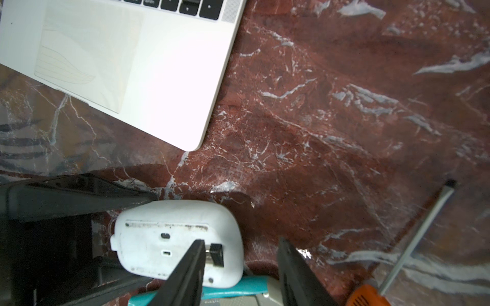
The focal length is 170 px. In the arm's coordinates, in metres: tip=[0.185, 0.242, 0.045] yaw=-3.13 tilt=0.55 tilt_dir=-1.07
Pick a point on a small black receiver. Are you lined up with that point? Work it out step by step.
Small black receiver: pixel (217, 254)
Where the gripper would land: (255, 222)
Gap right in the image ~ -0.019 m
Gap up in the image ~ -0.011 m
Image right, in the arm's axes = (cos(yaw), sin(yaw)) = (cos(-3.13), sin(-3.13)) = (-1.000, -0.012)
Image up, in the arm's axes = (-sin(yaw), cos(yaw)) = (0.012, -1.000)
Move = gap right * image right + gap up * image up = -0.019 * (-1.000, -0.012) + (-0.011) * (0.012, -1.000) = (0.019, 0.011) m
Goal = tip + move = (0.185, 0.242) + (0.019, 0.011) = (0.204, 0.253) m
Length of the move = sqrt(0.019**2 + 0.011**2) = 0.022 m
Lined up (within 0.02 m)? 0.022 >= 0.02, so no
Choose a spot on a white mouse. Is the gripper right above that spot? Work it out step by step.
White mouse: pixel (158, 238)
Where the gripper would land: (255, 222)
Gap right in the image ~ -0.066 m
Gap up in the image ~ -0.008 m
Image right, in the arm's axes = (cos(yaw), sin(yaw)) = (cos(-3.13), sin(-3.13)) = (-1.000, -0.012)
Image up, in the arm's axes = (-sin(yaw), cos(yaw)) = (0.012, -1.000)
Move = gap right * image right + gap up * image up = -0.066 * (-1.000, -0.012) + (-0.008) * (0.012, -1.000) = (0.066, 0.009) m
Goal = tip + move = (0.185, 0.242) + (0.066, 0.009) = (0.251, 0.251) m
Length of the move = sqrt(0.066**2 + 0.009**2) = 0.067 m
Lined up (within 0.02 m)? 0.067 >= 0.02, so no
